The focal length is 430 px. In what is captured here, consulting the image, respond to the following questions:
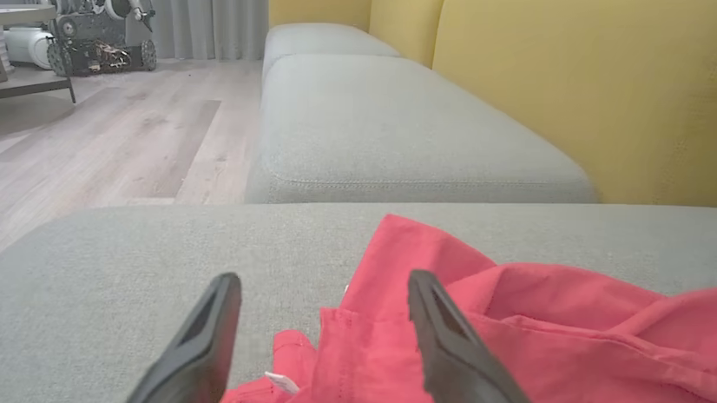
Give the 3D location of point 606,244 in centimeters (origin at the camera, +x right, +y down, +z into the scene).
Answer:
(23.0, 4.1, 41.0)

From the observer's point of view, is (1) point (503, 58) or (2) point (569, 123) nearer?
(2) point (569, 123)

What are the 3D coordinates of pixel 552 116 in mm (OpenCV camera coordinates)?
(386, -167, 903)

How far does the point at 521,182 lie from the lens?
0.676 meters

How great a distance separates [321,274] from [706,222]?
43.9cm

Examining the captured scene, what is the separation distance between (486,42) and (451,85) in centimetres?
15.0

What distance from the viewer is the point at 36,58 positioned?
2.742m

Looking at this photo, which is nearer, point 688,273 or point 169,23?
point 688,273

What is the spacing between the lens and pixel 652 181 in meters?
0.683

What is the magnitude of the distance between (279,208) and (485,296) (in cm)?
28.8

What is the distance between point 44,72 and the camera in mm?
2740

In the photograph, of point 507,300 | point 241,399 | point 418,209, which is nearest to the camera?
point 241,399

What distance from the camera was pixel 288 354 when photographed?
23.6 centimetres

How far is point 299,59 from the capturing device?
142.2cm

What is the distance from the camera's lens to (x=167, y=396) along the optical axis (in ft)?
0.211

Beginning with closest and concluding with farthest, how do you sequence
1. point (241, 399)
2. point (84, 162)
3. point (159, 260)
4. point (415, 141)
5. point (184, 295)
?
1. point (241, 399)
2. point (184, 295)
3. point (159, 260)
4. point (415, 141)
5. point (84, 162)

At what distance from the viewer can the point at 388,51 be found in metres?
1.852

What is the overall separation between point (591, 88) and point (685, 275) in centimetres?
52.1

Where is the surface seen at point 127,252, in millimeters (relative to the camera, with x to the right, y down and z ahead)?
(-206, 44, 358)

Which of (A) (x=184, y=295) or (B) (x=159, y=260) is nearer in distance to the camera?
(A) (x=184, y=295)

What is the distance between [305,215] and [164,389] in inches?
14.90

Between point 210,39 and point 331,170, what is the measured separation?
10.915 feet

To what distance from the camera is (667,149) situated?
662 mm
